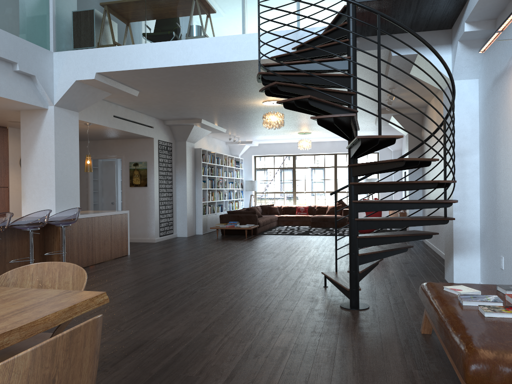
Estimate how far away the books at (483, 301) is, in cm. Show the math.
Endpoints: (458, 300), (502, 300)
Actual span ≈ 29.7 cm
Span in the image = 502 - 458 = 44 px
Focal length ≈ 440 px
Depth = focal length * actual span / span in the image = 440 * 29.7 / 44 = 297.0 cm
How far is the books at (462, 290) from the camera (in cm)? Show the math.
Endpoints: (443, 290), (478, 290)
Actual span ≈ 26.4 cm
Span in the image = 478 - 443 = 35 px
Depth = focal length * actual span / span in the image = 440 * 26.4 / 35 = 331.9 cm
